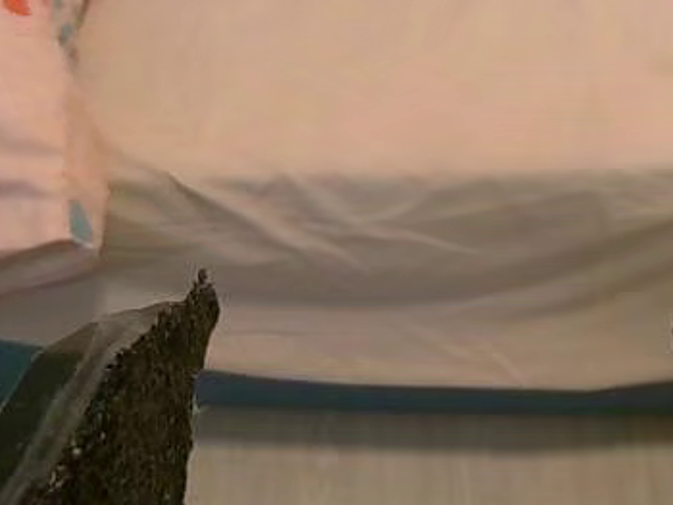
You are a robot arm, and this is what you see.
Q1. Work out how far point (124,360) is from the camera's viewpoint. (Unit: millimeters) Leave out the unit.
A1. 78

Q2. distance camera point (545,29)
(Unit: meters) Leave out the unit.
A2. 0.679

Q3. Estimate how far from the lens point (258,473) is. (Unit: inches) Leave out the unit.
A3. 34.3

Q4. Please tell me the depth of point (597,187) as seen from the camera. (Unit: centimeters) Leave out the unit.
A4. 57.9

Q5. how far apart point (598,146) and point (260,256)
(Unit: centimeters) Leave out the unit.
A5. 28.2

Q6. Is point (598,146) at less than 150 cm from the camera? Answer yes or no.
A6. yes

